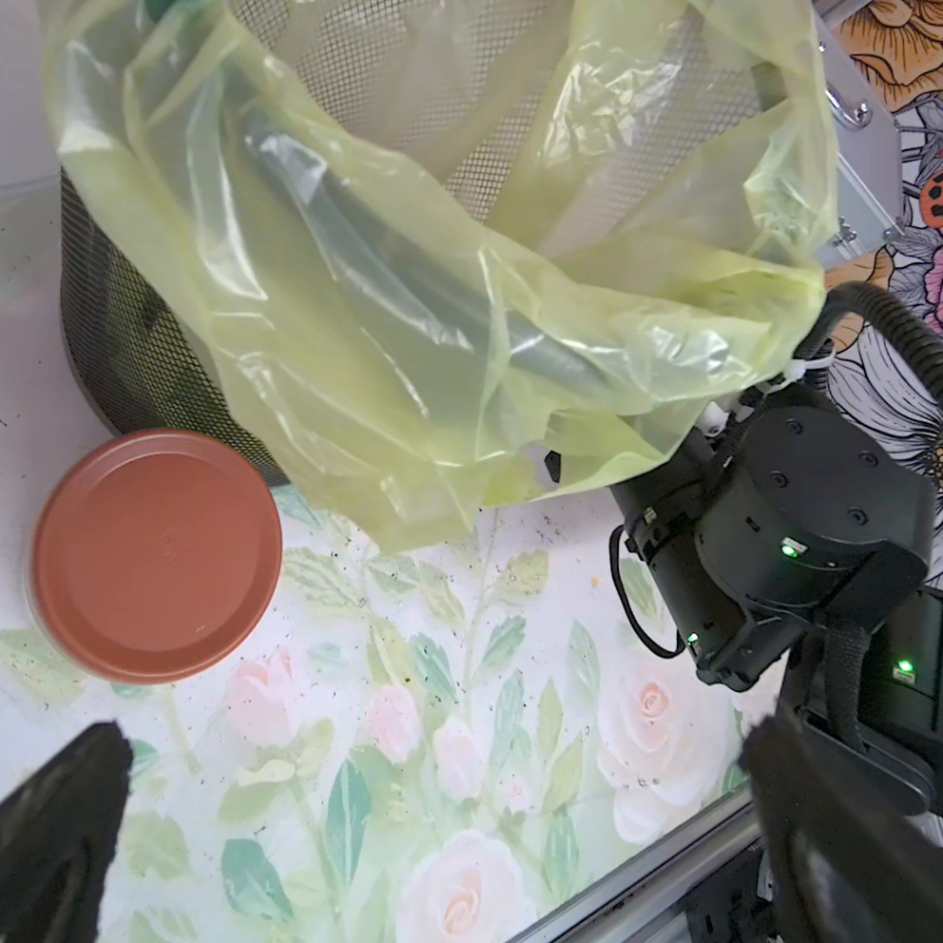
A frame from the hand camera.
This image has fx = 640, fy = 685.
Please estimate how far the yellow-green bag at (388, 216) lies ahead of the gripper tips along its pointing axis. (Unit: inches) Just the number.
1.8
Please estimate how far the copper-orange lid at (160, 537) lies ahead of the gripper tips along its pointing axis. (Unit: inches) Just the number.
4.5
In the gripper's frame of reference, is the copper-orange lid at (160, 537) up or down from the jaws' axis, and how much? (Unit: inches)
2.0 down
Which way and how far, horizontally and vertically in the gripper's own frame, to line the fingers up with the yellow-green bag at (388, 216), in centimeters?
1.0 left, 6.5 up
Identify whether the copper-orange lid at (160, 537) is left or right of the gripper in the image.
left
